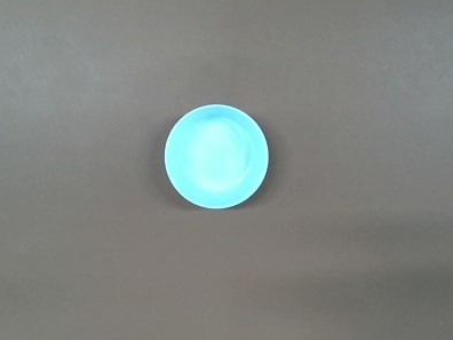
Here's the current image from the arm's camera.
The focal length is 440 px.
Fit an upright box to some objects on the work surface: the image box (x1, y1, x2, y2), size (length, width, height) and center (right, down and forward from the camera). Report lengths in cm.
1. light blue bowl: [165, 104, 269, 209]; [12.2, 12.0, 2.3]; [-1.2, -1.6, 54.7] cm

